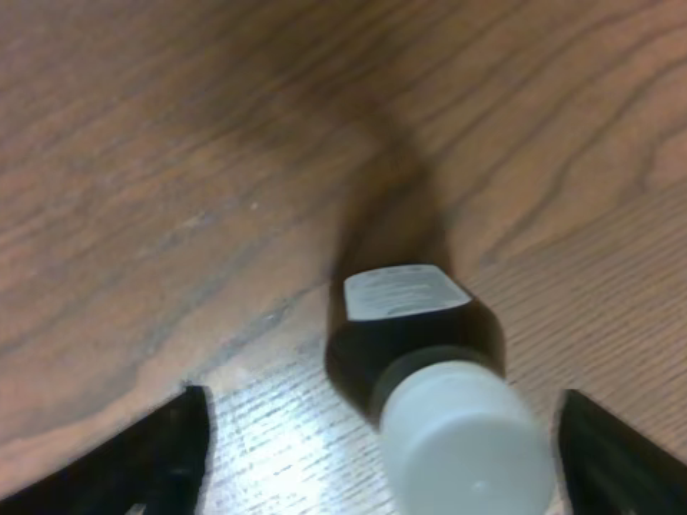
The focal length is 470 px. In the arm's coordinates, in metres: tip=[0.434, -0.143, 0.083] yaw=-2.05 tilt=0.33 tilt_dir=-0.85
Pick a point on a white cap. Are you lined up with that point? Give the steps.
White cap: at (465, 445)
Where the gripper would land: (382, 426)
Gap right in the image ≈ 0.012 m
Gap up in the image ≈ 0.006 m (measured parallel to the ground, though from here the point appears below the landing spot)
Image right, in the arm's axes = (cos(yaw), sin(yaw)) = (cos(-2.05), sin(-2.05)) = (-0.461, -0.887)
Image up, in the arm's axes = (-sin(yaw), cos(yaw)) = (0.887, -0.461)
Move = gap right × image right + gap up × image up = 0.012 × (-0.461, -0.887) + 0.006 × (0.887, -0.461) = (0.000, -0.013) m
Goal = tip + move = (0.434, -0.143) + (0.000, -0.013) = (0.434, -0.156) m
Distance to move = √(0.000² + (-0.013)²) = 0.013 m
Lined up (within 0.02 m)? 0.013 < 0.02, so yes
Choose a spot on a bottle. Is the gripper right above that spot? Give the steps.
Bottle: at (414, 356)
Where the gripper would land: (382, 426)
Gap right in the image ≈ 0.008 m
Gap up in the image ≈ 0.013 m
Image right, in the arm's axes = (cos(yaw), sin(yaw)) = (cos(-2.05), sin(-2.05)) = (-0.461, -0.887)
Image up, in the arm's axes = (-sin(yaw), cos(yaw)) = (0.887, -0.461)
Move = gap right × image right + gap up × image up = 0.008 × (-0.461, -0.887) + 0.013 × (0.887, -0.461) = (0.008, -0.013) m
Goal = tip + move = (0.434, -0.143) + (0.008, -0.013) = (0.442, -0.156) m
Distance to move = √(0.008² + (-0.013)²) = 0.015 m
Lined up (within 0.02 m)? 0.015 < 0.02, so yes
